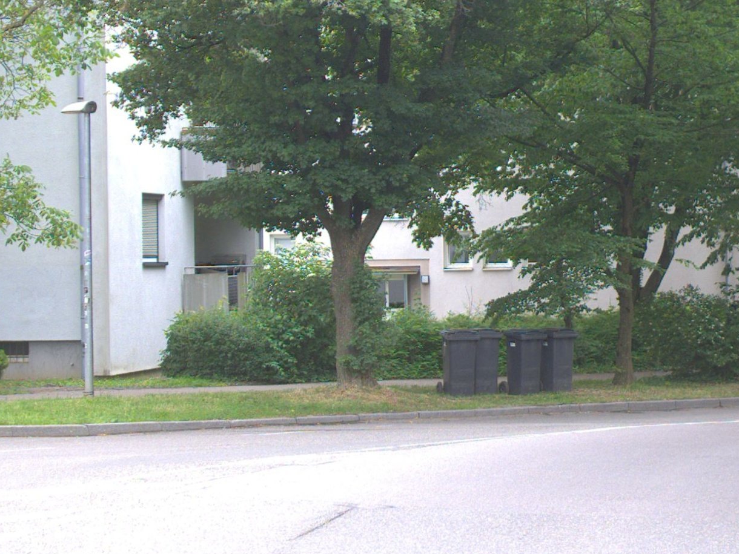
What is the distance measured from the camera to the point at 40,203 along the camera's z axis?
104ft

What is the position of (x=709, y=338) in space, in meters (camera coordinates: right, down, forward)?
(5.38, 0.97, 32.83)

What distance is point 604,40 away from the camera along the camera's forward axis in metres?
30.3

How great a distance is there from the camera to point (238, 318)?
122 ft

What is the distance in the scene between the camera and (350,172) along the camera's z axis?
2601 centimetres

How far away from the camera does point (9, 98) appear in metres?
38.3

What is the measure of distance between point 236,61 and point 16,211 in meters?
7.23

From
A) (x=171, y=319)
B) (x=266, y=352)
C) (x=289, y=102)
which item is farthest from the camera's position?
(x=171, y=319)

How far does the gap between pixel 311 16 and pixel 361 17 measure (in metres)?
3.93

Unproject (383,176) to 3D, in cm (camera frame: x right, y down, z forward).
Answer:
(18, -126, 2609)

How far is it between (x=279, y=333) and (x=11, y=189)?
23.7ft

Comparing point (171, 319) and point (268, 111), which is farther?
point (171, 319)

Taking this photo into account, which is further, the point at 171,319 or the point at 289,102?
the point at 171,319

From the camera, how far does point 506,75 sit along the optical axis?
84.0ft

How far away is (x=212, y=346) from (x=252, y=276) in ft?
19.0

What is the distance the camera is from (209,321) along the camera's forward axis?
37485 millimetres

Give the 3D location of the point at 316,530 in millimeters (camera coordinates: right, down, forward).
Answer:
(-304, 1445, 11951)

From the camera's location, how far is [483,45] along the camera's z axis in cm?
2757

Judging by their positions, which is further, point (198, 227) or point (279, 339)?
point (198, 227)

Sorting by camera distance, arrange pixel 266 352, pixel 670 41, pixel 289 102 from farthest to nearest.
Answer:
pixel 266 352 > pixel 670 41 > pixel 289 102

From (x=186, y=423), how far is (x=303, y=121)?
4.56 metres

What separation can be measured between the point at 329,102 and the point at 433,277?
110 feet

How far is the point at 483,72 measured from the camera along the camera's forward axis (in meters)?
26.8
